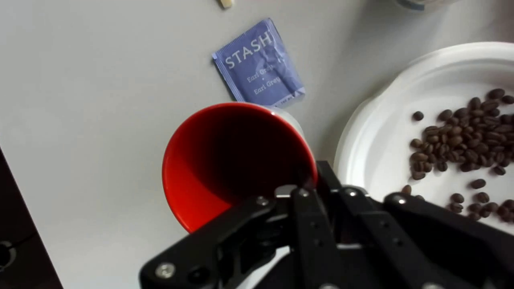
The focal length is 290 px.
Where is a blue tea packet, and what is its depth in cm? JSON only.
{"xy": [254, 64], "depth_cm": 27.2}
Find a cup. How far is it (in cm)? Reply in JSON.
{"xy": [238, 153], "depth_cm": 23.6}
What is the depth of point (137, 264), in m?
0.342
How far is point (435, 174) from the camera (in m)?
0.267
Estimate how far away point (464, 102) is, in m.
0.254
